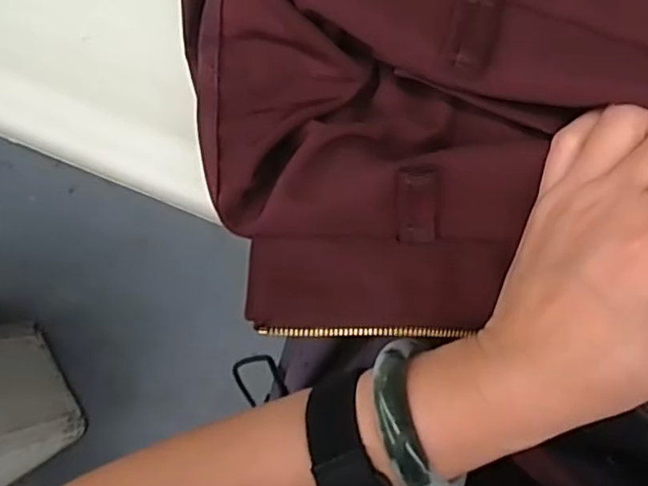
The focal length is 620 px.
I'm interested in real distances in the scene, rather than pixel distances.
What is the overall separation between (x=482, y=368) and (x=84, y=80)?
0.807 feet

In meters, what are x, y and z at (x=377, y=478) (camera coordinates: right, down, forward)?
(0.021, 0.087, 0.237)

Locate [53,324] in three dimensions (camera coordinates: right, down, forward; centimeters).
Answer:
(-47.0, 14.0, 118.1)

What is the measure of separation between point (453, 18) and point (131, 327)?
102.8 cm

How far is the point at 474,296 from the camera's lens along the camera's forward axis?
10.09 inches

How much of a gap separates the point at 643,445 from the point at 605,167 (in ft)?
0.924

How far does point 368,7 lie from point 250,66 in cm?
6.9

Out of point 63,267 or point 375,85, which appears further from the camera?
point 63,267

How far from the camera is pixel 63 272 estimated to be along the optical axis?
119.3cm

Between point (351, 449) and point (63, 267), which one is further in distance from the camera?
point (63, 267)

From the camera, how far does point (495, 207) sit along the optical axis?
25.5 cm

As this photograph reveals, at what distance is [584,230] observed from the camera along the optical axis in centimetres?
20.5

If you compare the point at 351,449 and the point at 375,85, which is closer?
the point at 351,449

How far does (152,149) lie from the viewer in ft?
1.096

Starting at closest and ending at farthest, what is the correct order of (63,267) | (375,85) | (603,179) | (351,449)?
(603,179)
(351,449)
(375,85)
(63,267)

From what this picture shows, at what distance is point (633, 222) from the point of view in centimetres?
19.5

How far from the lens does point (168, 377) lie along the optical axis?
111.8 cm

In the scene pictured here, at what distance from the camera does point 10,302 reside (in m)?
1.197

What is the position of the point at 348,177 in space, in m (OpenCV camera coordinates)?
(0.011, -0.027, 0.244)

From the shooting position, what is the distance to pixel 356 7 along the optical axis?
0.726ft

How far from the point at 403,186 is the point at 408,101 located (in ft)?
0.141

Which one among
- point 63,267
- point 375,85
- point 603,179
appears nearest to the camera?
point 603,179

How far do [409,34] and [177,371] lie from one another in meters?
0.982
